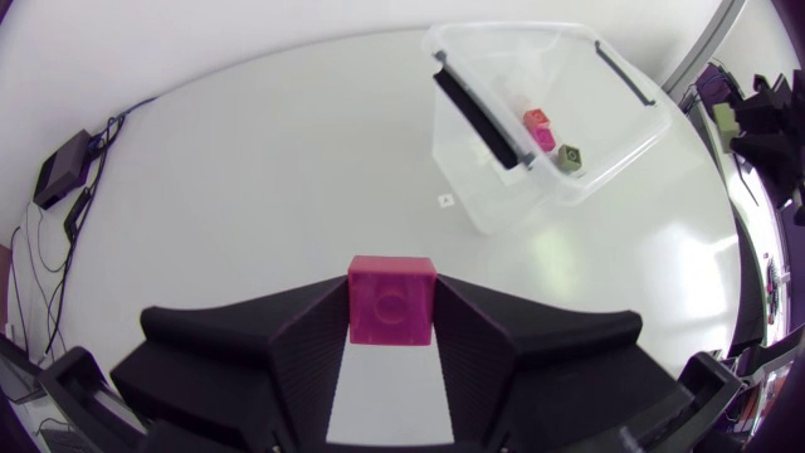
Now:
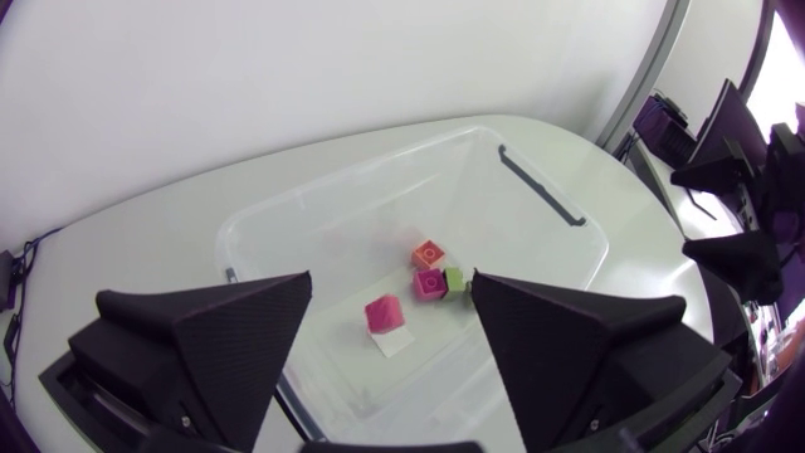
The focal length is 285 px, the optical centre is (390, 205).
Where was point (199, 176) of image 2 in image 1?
[326, 44]
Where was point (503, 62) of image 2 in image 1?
out of view
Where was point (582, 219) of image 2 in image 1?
[653, 101]
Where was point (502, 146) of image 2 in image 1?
[597, 41]
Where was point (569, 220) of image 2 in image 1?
[643, 101]
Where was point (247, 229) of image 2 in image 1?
[445, 38]
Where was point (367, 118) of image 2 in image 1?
[476, 17]
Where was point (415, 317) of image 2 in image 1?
hidden
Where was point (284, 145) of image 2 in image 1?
[405, 27]
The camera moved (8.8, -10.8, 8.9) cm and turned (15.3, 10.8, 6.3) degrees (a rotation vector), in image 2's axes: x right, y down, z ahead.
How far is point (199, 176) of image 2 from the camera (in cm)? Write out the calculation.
Match in image 1: (326, 44)
Lens distortion: too large to triangulate
Estimated depth ≈ 41.2 cm
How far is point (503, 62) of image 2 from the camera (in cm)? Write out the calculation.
Match in image 1: out of view, so can't triangulate
Estimated depth ≈ 58.6 cm
